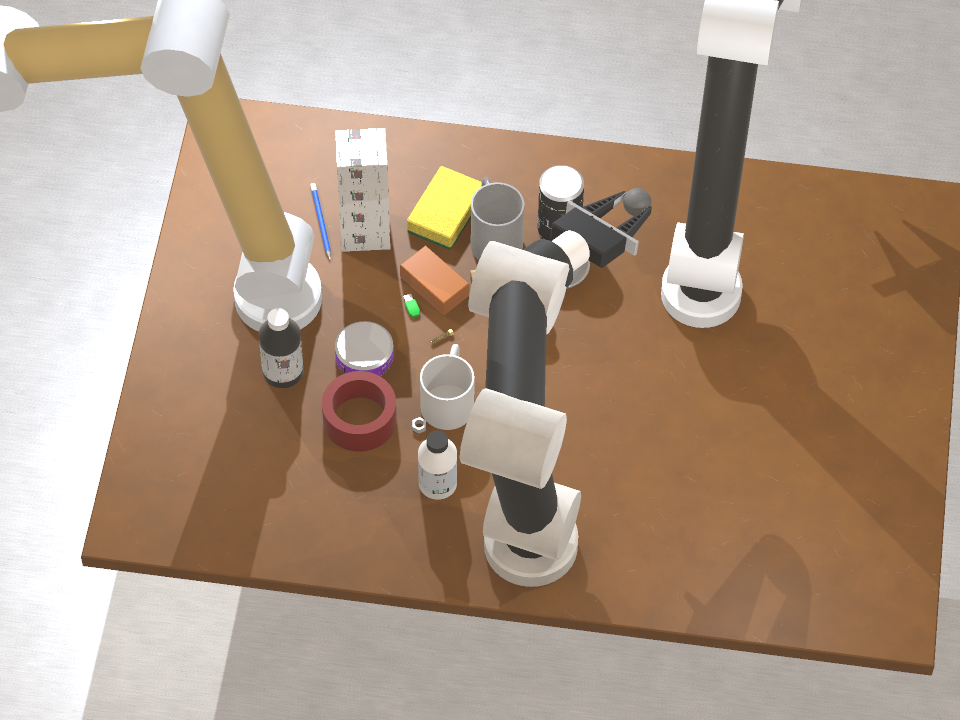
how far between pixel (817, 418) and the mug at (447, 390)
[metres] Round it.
0.5 meters
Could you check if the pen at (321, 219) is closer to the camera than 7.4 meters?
yes
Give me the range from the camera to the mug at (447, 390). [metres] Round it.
4.4 meters
